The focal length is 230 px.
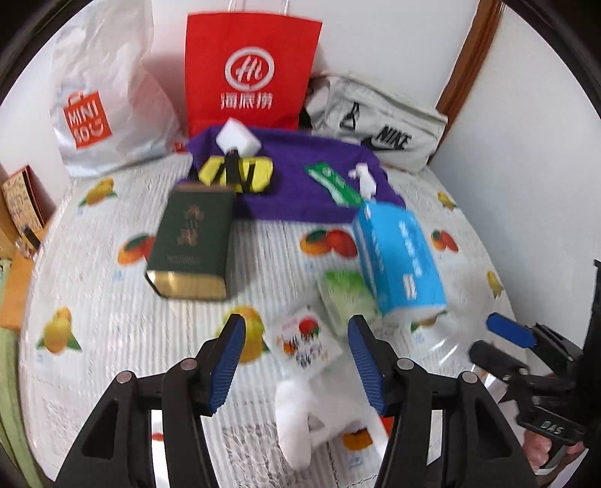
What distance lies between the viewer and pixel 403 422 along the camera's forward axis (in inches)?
1.90

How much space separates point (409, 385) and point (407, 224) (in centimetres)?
26.6

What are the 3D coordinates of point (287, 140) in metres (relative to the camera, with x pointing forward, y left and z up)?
(0.412, 0.019, 0.238)

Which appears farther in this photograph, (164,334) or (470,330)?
(470,330)

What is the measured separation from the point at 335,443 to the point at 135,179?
47.4 centimetres

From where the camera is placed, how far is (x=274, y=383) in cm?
20.4

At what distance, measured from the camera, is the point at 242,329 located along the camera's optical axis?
111 mm

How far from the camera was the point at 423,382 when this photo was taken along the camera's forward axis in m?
0.063

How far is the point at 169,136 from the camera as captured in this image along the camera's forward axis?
13.15 inches

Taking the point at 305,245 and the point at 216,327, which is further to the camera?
the point at 305,245

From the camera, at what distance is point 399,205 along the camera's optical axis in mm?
346

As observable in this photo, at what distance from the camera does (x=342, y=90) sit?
359 millimetres

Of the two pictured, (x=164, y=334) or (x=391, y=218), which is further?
(x=391, y=218)

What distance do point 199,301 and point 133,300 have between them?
0.272ft

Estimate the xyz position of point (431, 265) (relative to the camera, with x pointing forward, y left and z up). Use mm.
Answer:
(256, -168, -6)

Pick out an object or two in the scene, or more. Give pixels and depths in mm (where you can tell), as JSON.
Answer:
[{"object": "fruit-print table cover", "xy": [113, 319], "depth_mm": 195}, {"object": "red paper bag", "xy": [252, 71], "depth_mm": 296}, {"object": "grey Nike bag", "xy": [375, 119], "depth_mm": 389}, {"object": "white sock", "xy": [296, 420], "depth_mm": 187}, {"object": "dark green box", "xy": [191, 240], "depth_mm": 201}, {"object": "white Miniso bag", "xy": [101, 101]}]

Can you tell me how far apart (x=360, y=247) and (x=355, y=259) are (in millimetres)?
17

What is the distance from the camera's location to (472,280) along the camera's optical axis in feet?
1.140
